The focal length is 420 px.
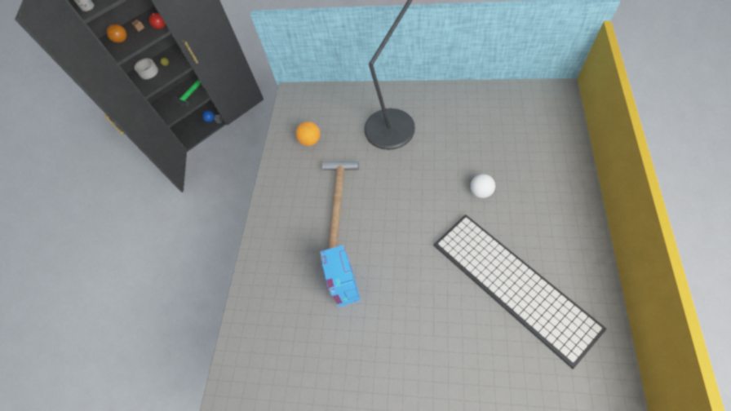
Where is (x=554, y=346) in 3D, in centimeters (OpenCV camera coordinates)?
(44.2, 32.9, 97.6)

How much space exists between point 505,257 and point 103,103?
1.701 meters

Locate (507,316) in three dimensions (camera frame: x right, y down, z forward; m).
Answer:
(0.352, 0.276, 1.031)

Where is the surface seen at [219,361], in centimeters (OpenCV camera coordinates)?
(-36.6, 39.3, 104.9)

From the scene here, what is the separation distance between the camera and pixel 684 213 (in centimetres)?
200.2

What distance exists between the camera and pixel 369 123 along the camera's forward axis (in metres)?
1.344

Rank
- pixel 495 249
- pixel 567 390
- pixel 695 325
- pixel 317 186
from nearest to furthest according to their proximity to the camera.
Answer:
pixel 695 325 → pixel 567 390 → pixel 495 249 → pixel 317 186

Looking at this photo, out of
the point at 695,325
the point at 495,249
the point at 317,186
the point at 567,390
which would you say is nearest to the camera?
the point at 695,325

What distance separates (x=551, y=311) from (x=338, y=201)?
2.052 ft

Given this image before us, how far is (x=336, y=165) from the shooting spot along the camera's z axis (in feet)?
4.164

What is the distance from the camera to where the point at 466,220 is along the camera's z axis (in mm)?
1148

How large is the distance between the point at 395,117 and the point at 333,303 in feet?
2.056

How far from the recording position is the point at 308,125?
1297 millimetres

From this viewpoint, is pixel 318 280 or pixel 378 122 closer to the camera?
pixel 318 280

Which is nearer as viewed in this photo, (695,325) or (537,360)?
(695,325)

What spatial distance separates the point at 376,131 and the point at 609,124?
0.655m

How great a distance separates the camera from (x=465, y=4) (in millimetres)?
1184

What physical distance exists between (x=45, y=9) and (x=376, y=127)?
4.205ft

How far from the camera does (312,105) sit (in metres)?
1.429

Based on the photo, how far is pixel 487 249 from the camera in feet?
3.617

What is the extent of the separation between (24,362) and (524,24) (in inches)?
100.43

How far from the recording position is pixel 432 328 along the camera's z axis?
1036mm

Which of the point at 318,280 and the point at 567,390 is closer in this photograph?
the point at 567,390
